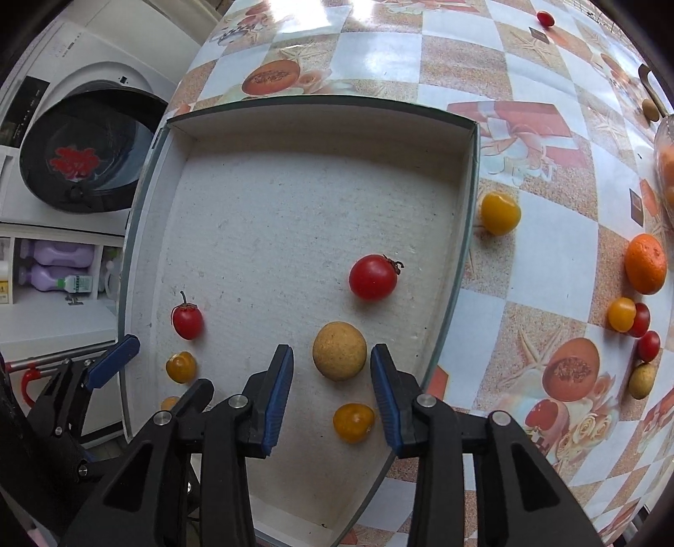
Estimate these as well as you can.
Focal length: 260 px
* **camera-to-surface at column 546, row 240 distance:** 10.4 centimeters.
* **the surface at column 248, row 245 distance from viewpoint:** 15.1 centimeters.
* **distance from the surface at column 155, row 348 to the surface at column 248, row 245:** 13.1 centimeters.
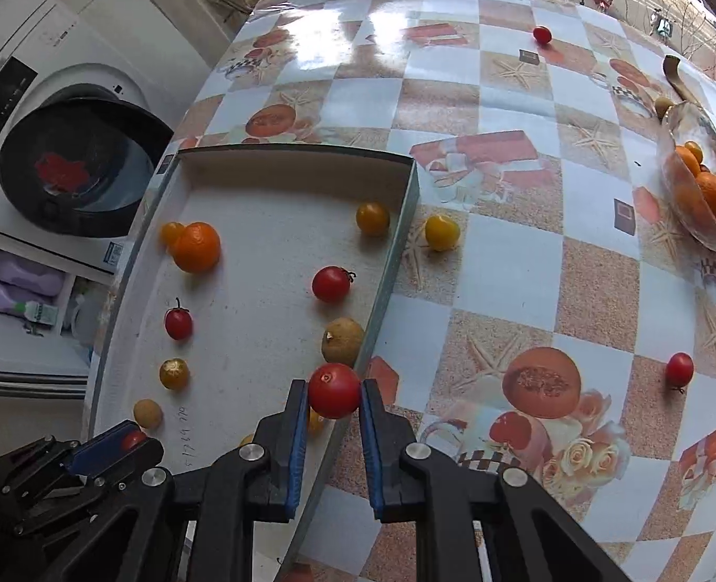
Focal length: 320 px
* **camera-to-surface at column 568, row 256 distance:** 17.3 centimeters.
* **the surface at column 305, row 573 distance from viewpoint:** 15.9 centimeters.
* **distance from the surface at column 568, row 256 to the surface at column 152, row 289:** 32.4 centimeters.
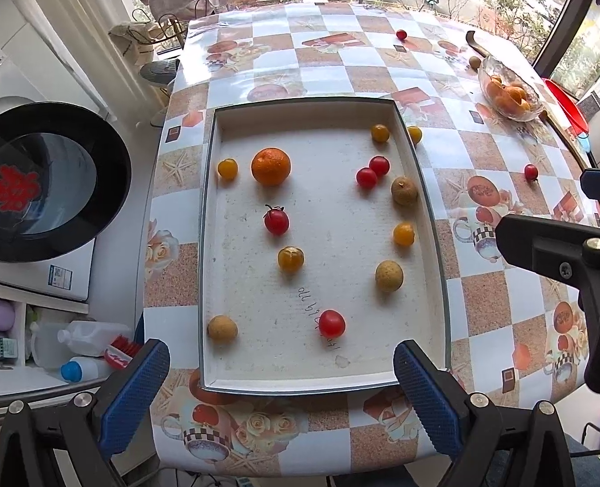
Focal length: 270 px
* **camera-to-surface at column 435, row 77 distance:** 33.7 centimeters.
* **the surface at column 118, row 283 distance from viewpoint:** 79.5 centimeters.
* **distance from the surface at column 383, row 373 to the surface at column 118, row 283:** 91.2 centimeters.
